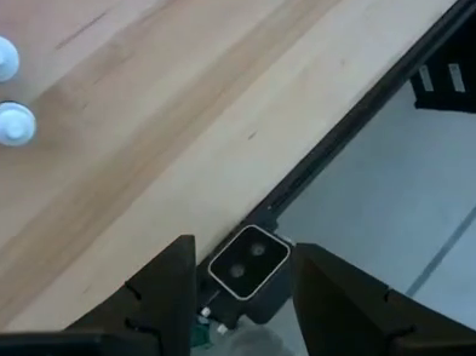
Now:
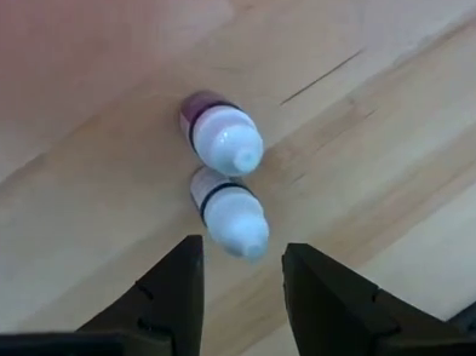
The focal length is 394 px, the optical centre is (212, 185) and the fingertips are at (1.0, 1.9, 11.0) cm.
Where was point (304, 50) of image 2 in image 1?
[66, 7]
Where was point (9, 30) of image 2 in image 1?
out of view
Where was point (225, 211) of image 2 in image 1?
[3, 121]
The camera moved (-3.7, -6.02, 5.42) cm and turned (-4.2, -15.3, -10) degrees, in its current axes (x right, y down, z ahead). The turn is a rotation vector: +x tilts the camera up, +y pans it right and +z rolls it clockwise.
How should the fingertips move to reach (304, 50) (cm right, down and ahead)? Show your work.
Match in image 1: (66, 7)
Lens distortion: small
With the camera's turn undone = (66, 7) rotated by (4.2, 15.3, 10) degrees = (208, -33)
Parallax in x = 208 − 304 = -96 px
Pixels from centre = 208 − 212 = -4 px
Depth = (focal length × move right − pixels from centre × move ahead) ÷ parallax = (394 × (-3.7) − (-4) × 5.42) ÷ (-96) = (-1457.8 − (-21.68)) ÷ (-96) = -1436.12 ÷ (-96) = 15.0 cm
Right of the camera = (x − centre x) × depth ÷ focal length = (304 − 212) × 15.0 ÷ 394 = 3.5 cm
Down from the camera = (y − centre y) × depth ÷ focal length = (50 − 185) × 15.0 ÷ 394 = -5.1 cm
From the fingertips = (right, down, depth) − fingertips = (3.5, -5.1, 15.0) − (1.0, 1.9, 11.0) = (2.5, -7.0, 4.0) cm
If I closed now, would that point be between the fingertips? no
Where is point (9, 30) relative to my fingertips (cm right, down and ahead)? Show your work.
Match in image 1: out of view, so can't triangulate
Depth by eye ≈ 11.3 cm
Right of the camera = (x − centre x) × depth ÷ focal length = (9 − 212) × 11.3 ÷ 394 = -5.8 cm
Down from the camera = (y − centre y) × depth ÷ focal length = (30 − 185) × 11.3 ÷ 394 = -4.4 cm
From the fingertips = (right, down, depth) − fingertips = (-5.8, -4.4, 11.3) − (1.0, 1.9, 11.0) = (-6.8, -6.3, 0.3) cm
If I closed now, would that point be between the fingertips? no
